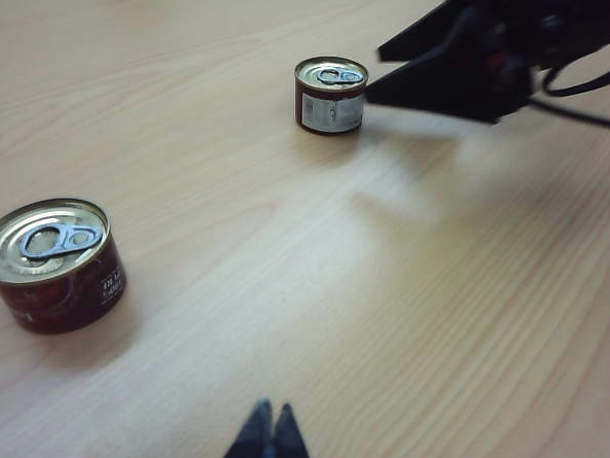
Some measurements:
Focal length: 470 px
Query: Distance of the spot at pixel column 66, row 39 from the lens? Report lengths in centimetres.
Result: 46.9cm.
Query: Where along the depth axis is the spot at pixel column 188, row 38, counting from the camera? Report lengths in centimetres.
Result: 48.1cm.
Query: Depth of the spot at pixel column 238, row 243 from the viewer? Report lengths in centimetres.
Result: 27.0cm.
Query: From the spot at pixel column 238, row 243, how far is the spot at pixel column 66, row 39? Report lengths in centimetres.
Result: 33.9cm.
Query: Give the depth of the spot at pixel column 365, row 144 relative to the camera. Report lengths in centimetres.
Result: 34.9cm.
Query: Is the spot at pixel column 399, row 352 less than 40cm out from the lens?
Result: Yes.
